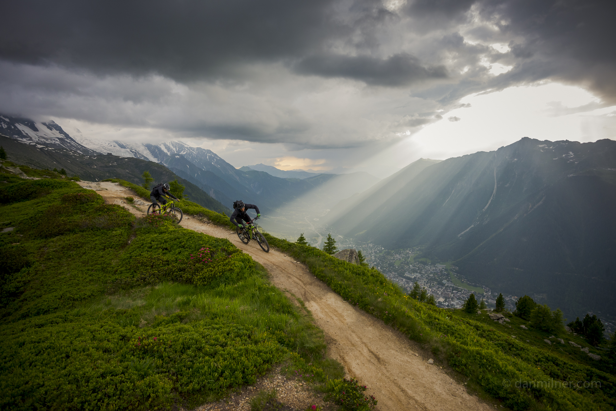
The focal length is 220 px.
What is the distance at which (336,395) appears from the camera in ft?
21.2

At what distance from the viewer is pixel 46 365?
19.6 feet

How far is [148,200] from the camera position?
32438 mm

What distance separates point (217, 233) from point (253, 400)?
18.3 metres

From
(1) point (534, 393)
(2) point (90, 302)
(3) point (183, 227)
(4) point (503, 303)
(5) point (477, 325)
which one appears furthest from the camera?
(4) point (503, 303)

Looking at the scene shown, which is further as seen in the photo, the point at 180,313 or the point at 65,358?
the point at 180,313

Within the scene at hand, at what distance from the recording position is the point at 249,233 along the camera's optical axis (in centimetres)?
2019

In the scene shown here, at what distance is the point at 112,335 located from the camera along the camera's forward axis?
745cm

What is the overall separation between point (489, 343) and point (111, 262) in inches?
849

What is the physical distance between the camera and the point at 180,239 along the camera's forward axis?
650 inches

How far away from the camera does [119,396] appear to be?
5.37m

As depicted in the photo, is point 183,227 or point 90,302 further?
point 183,227

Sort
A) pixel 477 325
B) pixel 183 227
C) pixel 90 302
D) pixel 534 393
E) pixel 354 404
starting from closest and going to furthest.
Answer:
1. pixel 354 404
2. pixel 534 393
3. pixel 90 302
4. pixel 477 325
5. pixel 183 227

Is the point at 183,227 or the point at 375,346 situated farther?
the point at 183,227

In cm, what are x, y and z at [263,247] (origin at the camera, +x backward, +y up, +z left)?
(-1927, -364, 393)

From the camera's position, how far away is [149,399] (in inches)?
216

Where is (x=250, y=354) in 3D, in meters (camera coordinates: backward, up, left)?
(-7.43, -5.03, 1.95)

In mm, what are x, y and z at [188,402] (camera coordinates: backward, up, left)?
(-5762, -5165, 3144)

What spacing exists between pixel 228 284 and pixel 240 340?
16.5 ft

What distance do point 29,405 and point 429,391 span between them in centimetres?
1084

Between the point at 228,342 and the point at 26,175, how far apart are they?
7530 centimetres

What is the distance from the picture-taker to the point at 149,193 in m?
34.8

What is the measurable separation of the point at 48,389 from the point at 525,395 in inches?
537
